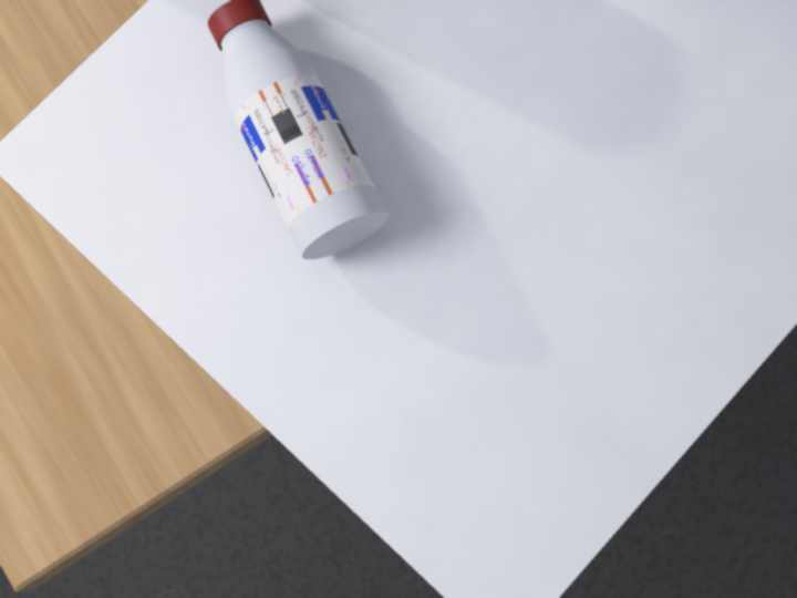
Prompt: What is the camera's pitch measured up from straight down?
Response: About 12 deg.

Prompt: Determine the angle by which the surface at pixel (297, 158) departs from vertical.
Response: About 76 deg.

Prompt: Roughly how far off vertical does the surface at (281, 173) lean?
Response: About 49 deg.

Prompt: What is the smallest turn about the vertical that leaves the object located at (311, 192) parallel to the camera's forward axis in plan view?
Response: About 25 deg.

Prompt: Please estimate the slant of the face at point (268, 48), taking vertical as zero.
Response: About 62 deg.

